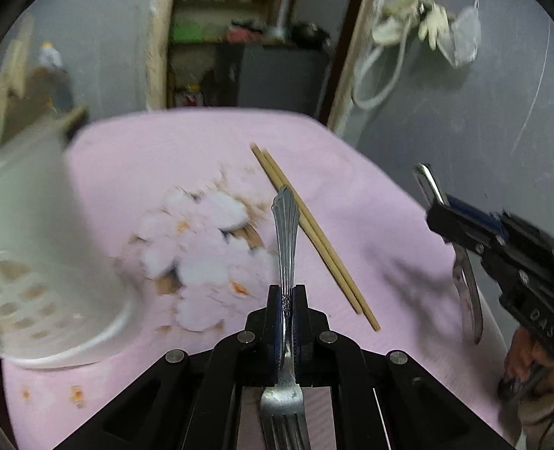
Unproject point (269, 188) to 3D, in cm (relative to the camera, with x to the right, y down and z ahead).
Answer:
(-0.8, -3.8, 23.7)

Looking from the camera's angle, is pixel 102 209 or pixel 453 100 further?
pixel 453 100

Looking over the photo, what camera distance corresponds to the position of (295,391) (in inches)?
3.70

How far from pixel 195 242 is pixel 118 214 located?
8.8cm

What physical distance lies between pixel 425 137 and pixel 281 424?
858 millimetres

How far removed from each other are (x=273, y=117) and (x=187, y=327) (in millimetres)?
375

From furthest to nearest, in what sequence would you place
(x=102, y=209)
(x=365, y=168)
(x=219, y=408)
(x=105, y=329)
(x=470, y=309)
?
(x=365, y=168)
(x=102, y=209)
(x=470, y=309)
(x=105, y=329)
(x=219, y=408)

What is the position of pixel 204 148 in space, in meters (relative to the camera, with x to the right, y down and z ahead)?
(-0.092, -0.097, 0.268)

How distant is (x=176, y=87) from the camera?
1.46m

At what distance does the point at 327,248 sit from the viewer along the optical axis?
0.609 feet

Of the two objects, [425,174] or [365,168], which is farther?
[365,168]

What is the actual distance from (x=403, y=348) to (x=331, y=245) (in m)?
0.10

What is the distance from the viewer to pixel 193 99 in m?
1.39

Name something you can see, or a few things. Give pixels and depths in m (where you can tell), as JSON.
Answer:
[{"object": "white slotted holder", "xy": [40, 265]}, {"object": "silver fork", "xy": [285, 243], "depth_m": 0.139}]

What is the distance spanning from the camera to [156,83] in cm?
52.1

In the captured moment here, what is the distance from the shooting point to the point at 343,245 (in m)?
0.19

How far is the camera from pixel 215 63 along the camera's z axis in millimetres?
1151

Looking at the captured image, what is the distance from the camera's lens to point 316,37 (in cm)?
89.4
